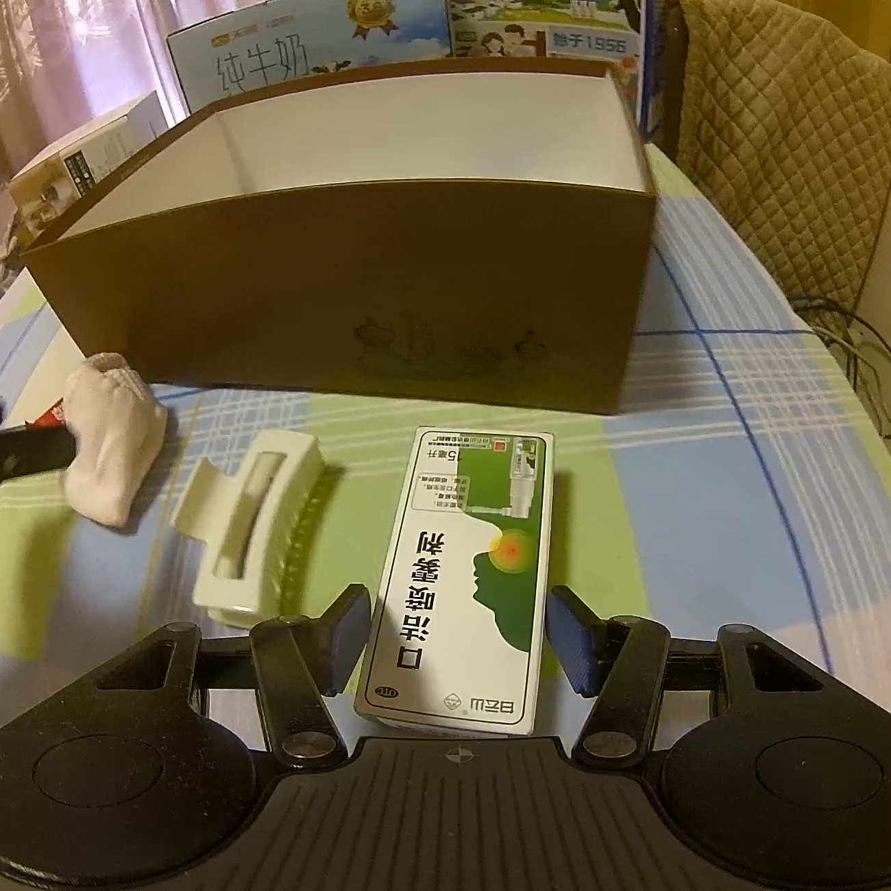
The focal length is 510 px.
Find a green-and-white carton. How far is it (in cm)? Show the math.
Location: (458, 623)
Edge pixels: (383, 569), (546, 587)
Size in pixels = sqrt((546 - 383)^2 + (587 - 569)^2) = 164 px
Actual size ≈ 4.7 cm
Depth = focal length * actual size / size in pixels = 510 * 4.7 / 164 = 14.6 cm
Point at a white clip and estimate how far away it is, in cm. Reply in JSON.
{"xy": [245, 518], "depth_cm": 19.6}
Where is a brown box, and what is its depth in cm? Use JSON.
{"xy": [434, 230], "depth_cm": 16.9}
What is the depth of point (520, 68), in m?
0.28
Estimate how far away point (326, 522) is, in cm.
22.0
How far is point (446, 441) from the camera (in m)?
0.17
